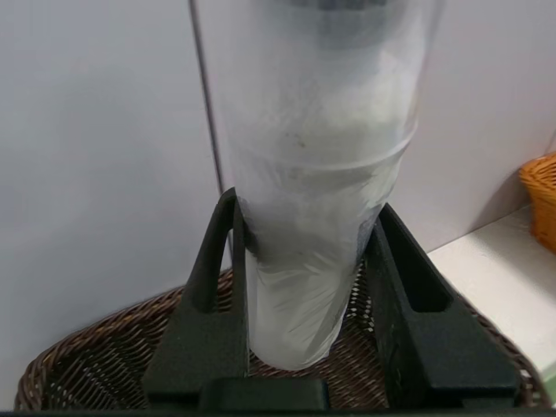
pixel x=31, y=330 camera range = 24.9 cm
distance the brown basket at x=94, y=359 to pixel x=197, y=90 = 20.2 cm
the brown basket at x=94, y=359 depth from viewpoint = 26.3 cm
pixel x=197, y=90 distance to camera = 21.5 cm
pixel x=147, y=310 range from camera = 27.2 cm
